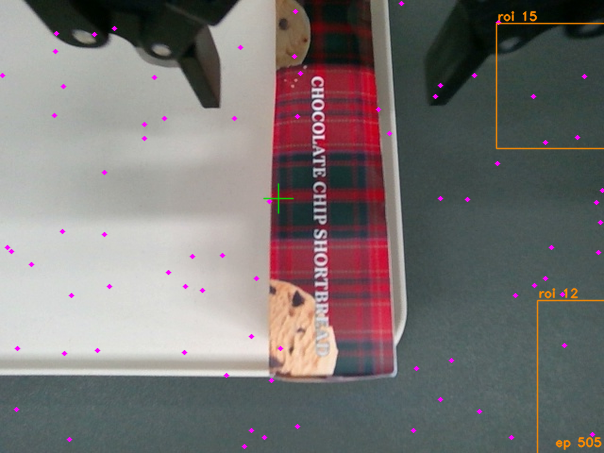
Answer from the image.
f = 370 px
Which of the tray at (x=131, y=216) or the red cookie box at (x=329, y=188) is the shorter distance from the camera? red cookie box
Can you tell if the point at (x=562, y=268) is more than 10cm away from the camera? yes
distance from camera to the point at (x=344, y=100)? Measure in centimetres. 15.7
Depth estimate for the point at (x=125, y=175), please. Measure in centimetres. 22.0
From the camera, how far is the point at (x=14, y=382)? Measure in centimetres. 20.1
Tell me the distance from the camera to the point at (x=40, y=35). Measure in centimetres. 23.9
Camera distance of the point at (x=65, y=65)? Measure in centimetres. 23.5
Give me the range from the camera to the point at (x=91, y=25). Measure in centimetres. 9.2
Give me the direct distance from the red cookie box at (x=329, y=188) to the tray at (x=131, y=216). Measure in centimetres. 13.0
